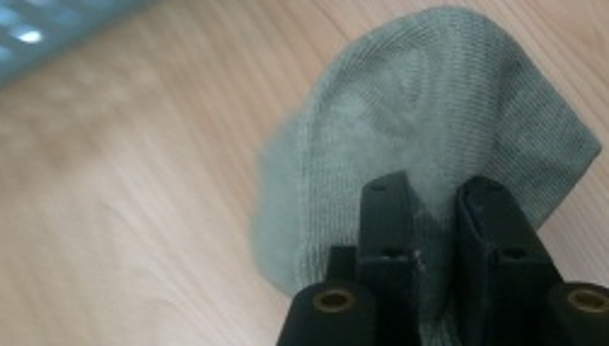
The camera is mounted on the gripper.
Point to a grey-green sock.
(424, 124)
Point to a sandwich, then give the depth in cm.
Not in frame.
